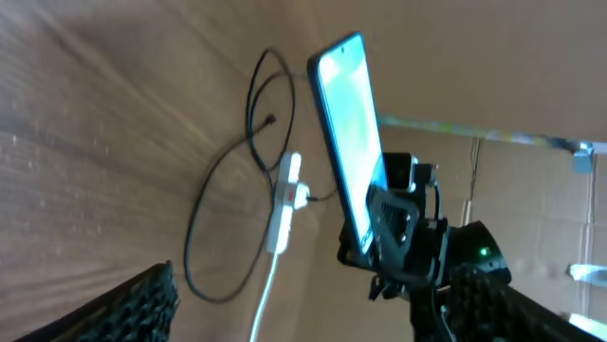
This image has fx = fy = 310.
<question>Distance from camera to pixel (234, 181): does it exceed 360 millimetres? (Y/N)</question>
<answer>Y</answer>
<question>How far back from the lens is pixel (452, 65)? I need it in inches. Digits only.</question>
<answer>28.9</answer>
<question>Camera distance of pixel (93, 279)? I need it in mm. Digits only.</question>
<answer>269</answer>
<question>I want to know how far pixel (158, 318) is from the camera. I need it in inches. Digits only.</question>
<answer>3.1</answer>
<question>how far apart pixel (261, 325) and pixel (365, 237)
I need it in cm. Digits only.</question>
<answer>53.2</answer>
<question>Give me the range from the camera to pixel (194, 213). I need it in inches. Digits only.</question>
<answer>15.1</answer>
